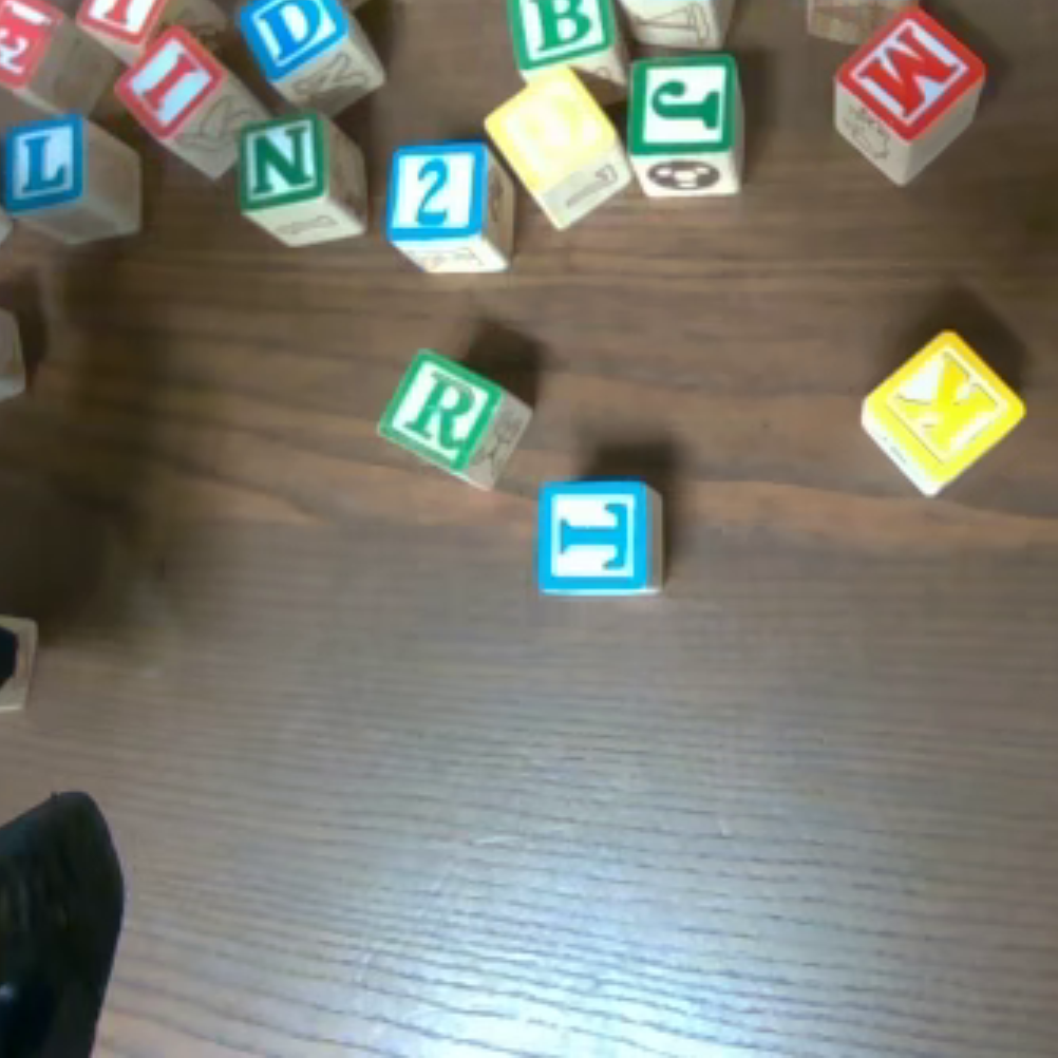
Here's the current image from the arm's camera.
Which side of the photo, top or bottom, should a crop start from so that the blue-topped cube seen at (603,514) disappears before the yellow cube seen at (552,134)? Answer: Bottom
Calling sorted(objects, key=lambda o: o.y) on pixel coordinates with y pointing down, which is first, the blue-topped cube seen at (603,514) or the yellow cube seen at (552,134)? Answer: The yellow cube
